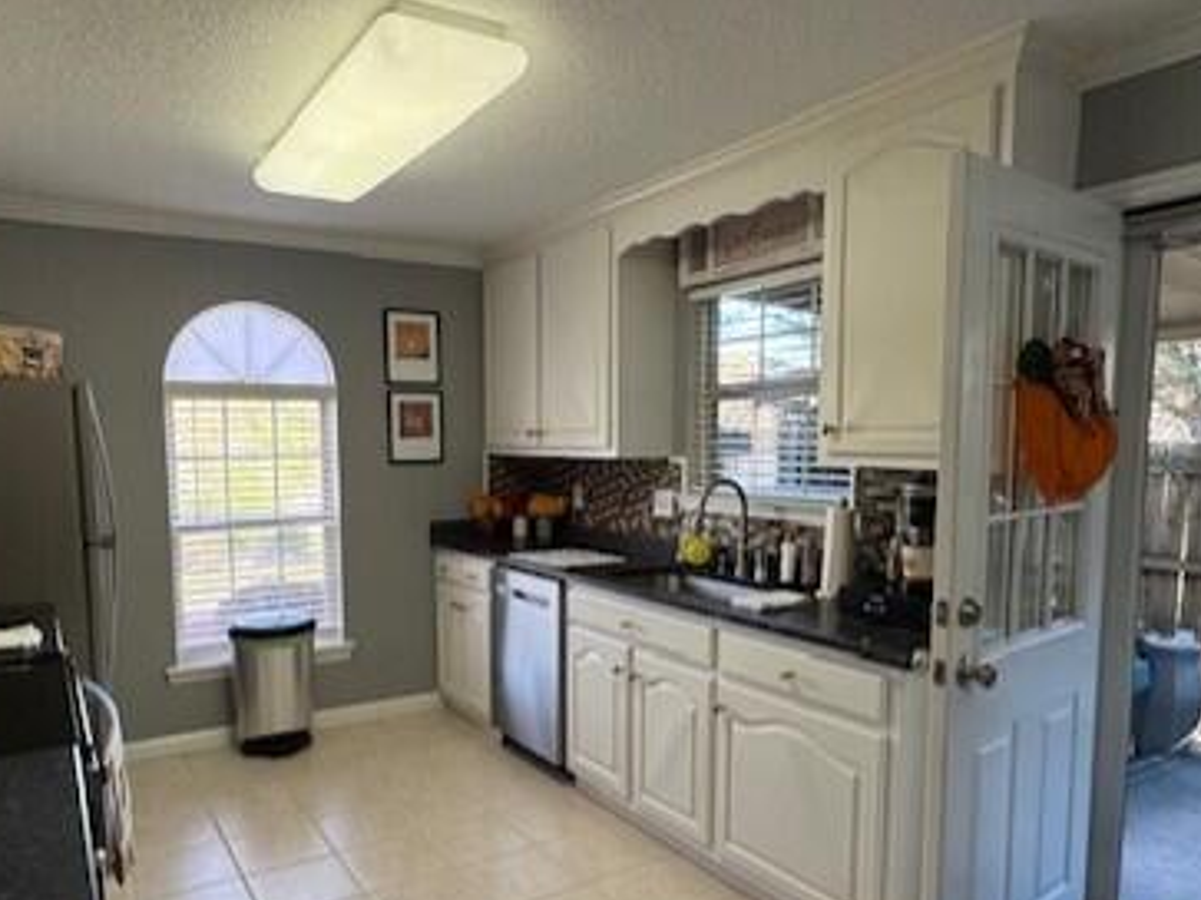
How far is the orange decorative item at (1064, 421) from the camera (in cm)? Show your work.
Endpoints: (1061, 338), (1066, 503)
Physical size ≈ 37.9 cm
Size in the image = √((1066 - 1061)² + (503 - 338)²) = 165 px
Focal length ≈ 880 px
Depth = focal length × physical size / size in the image = 880 × 37.9 / 165 = 202.1 cm
